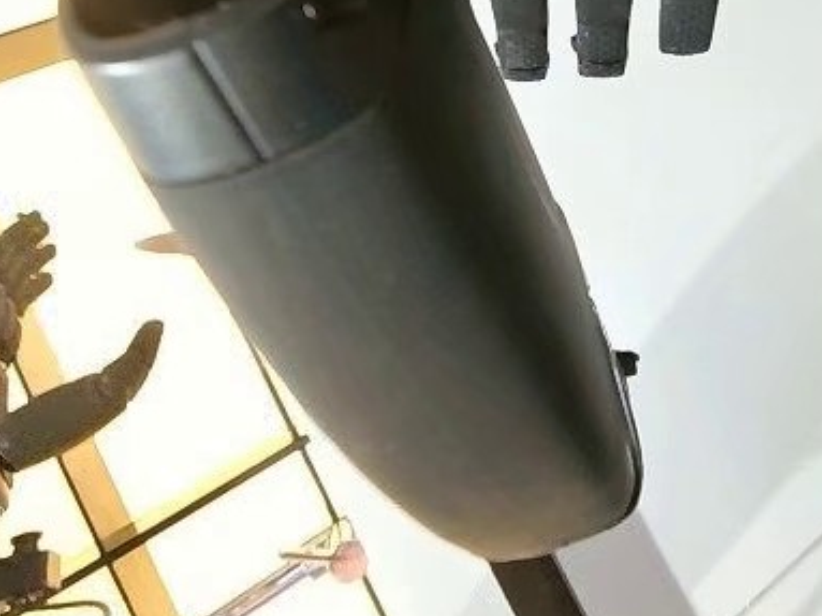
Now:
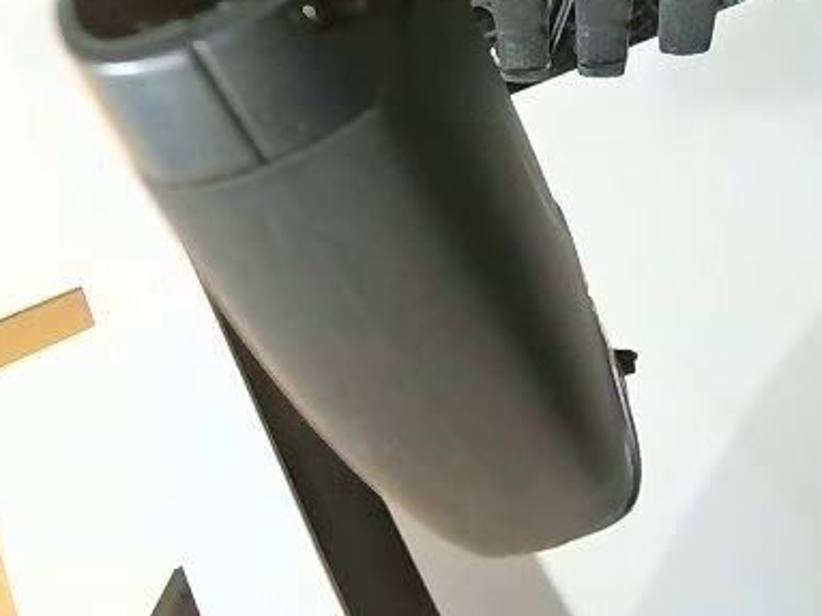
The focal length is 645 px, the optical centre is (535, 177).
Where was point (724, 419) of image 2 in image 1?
[676, 218]
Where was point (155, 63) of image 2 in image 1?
on the gripper
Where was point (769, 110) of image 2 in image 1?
out of view
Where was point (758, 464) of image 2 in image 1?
[698, 255]
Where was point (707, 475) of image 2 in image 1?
[654, 260]
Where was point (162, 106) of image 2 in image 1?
on the gripper
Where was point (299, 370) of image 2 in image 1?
on the gripper
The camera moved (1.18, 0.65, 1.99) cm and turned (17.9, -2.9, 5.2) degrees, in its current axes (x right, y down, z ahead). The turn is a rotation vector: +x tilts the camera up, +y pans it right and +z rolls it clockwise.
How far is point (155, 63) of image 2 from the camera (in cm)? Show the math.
Same point in image 1: it moves with the camera, so can't triangulate
Depth ≈ 5.0 cm
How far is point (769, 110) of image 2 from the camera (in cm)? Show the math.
Same point in image 1: out of view, so can't triangulate
Depth ≈ 47.4 cm
